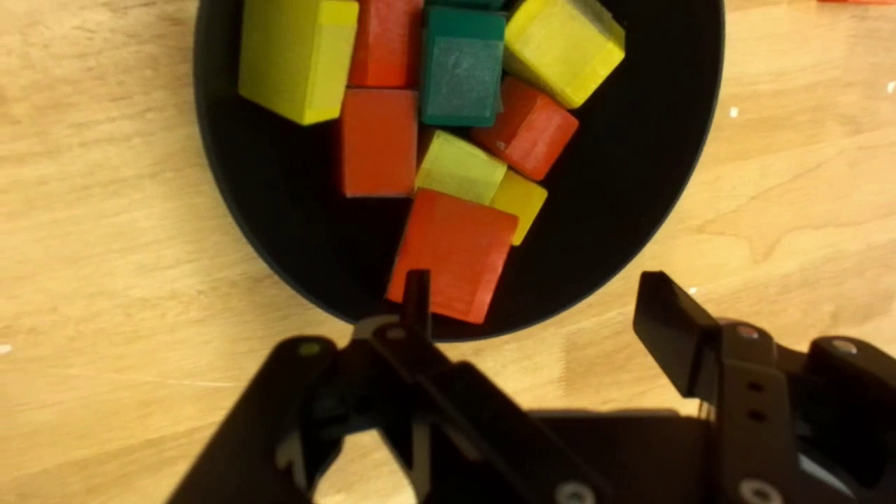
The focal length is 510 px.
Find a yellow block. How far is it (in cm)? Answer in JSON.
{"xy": [567, 52], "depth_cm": 18.4}
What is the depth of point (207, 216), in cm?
21.5
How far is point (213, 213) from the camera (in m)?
0.215
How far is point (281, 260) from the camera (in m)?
0.167
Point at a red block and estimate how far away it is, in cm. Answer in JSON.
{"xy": [454, 253], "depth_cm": 19.6}
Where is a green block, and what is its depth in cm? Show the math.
Pixel: (462, 73)
Edges: (422, 60), (501, 65)
Span in pixels = √((501 - 422)² + (65 - 60)²) = 79 px
Real span ≈ 2.8 cm
Depth = focal length × real span / span in pixels = 510 × 2.8 / 79 = 18.1 cm
